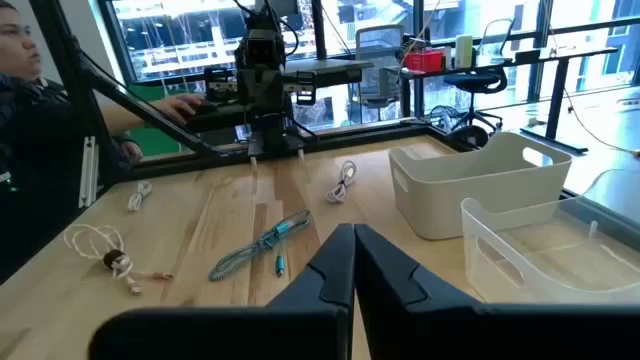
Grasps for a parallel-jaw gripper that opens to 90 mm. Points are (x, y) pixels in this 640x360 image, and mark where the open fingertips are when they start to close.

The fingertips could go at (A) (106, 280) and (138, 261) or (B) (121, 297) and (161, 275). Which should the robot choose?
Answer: A

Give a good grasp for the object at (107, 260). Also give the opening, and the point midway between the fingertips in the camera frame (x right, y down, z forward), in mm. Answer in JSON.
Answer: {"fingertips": [[106, 285], [144, 265]], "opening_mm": 44, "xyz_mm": [-243, 114, 388]}

